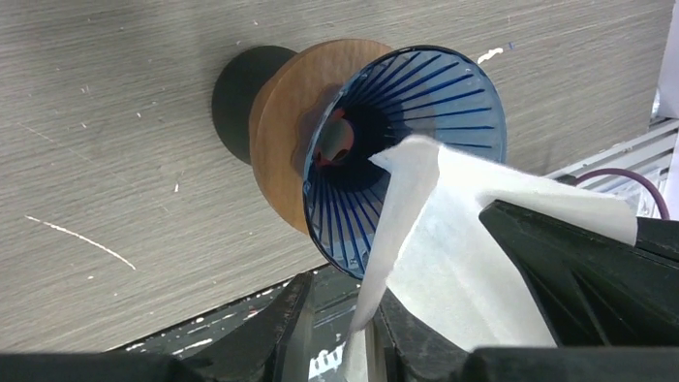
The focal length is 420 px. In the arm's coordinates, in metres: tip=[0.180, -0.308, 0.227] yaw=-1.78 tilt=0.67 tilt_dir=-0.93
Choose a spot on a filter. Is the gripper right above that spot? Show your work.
Filter: at (423, 92)
Where the gripper would land: (211, 166)
Offset right in the picture ≈ 0.059 m
Offset up in the picture ≈ 0.062 m
Picture right, in the arm's axes = (cos(yaw), sin(yaw)) = (cos(-1.78), sin(-1.78)) = (-0.208, -0.978)
Picture up, in the arm's axes = (-sin(yaw), cos(yaw)) = (0.978, -0.208)
Move = offset right × picture right + offset up × picture up = 0.059 × (-0.208, -0.978) + 0.062 × (0.978, -0.208) = (0.048, -0.071) m
New position = tip + move = (0.180, -0.308) + (0.048, -0.071) = (0.228, -0.379) m
Length of the move = √(0.048² + (-0.071)²) = 0.086 m
Lined up (within 0.02 m)? 0.086 ≥ 0.02, so no
